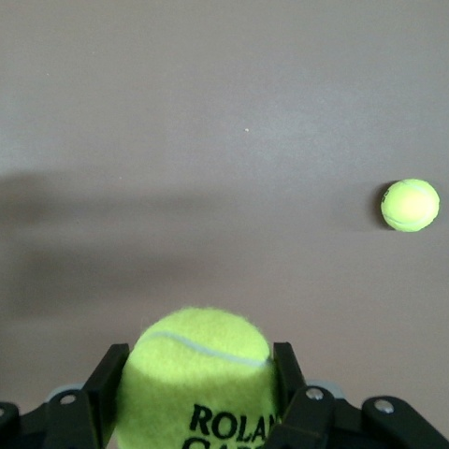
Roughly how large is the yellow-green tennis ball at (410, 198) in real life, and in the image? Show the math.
Real size ~ 6.5 cm
Edges: (410, 179), (410, 231)
Apparent size = 231 - 179 = 52 px
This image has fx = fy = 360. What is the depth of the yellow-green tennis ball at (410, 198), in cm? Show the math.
Depth = focal length * real size / apparent size = 360 * 6.5 / 52 = 45.0 cm
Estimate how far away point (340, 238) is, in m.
0.50
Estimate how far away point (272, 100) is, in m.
0.47
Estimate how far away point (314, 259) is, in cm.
50.6
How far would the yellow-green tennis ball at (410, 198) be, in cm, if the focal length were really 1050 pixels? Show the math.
Depth = focal length * real size / apparent size = 1050 * 6.5 / 52 = 131.2 cm
